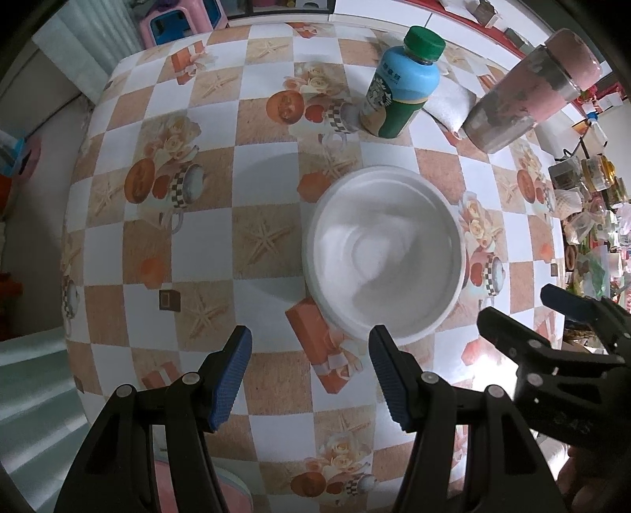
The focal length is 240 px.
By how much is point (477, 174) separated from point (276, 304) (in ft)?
0.898

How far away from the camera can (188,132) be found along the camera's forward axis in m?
0.203

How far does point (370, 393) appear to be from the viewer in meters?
0.204

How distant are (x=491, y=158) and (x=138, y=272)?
0.436 meters

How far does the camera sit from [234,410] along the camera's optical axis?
0.638ft

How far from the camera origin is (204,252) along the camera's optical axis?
200mm

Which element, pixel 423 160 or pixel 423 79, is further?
pixel 423 160

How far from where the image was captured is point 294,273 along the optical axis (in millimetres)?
205

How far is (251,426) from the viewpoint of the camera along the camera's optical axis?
19.5cm

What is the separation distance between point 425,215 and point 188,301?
21.9 centimetres

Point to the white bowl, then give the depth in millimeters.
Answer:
[384,255], 208 millimeters

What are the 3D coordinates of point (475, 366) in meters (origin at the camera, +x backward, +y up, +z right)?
(-0.213, -0.110, 0.189)

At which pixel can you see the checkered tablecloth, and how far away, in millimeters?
(268, 174), 207 millimeters

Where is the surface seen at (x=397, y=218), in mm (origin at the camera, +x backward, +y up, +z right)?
(-200, 45, 78)

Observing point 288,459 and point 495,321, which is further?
point 288,459

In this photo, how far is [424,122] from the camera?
8.74 inches

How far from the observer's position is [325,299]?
0.526 feet

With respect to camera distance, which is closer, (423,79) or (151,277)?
(423,79)

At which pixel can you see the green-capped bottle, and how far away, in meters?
(400,85), 0.137 meters

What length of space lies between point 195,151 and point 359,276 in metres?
0.201
